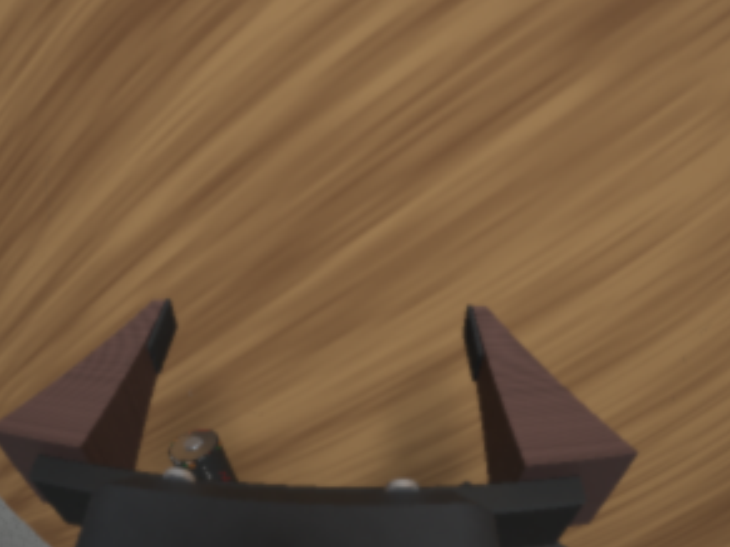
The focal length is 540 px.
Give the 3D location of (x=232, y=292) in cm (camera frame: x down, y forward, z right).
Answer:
(0.7, 17.5, -4.4)

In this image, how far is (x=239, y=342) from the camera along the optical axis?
0.18m

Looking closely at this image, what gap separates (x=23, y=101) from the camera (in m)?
0.16

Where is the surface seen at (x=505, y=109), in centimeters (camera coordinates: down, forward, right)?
(-4.5, 14.0, 3.9)

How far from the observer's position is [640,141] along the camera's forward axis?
0.14 metres

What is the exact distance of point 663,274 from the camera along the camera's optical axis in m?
0.15

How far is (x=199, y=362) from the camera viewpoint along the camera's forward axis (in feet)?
0.62

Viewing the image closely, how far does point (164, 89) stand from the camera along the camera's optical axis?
15.0 cm

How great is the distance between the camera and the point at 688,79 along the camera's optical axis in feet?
0.42

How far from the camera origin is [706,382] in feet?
0.54

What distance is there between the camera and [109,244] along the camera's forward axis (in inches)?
6.87

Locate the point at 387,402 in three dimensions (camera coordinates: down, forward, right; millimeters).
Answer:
(45, 184, 8)
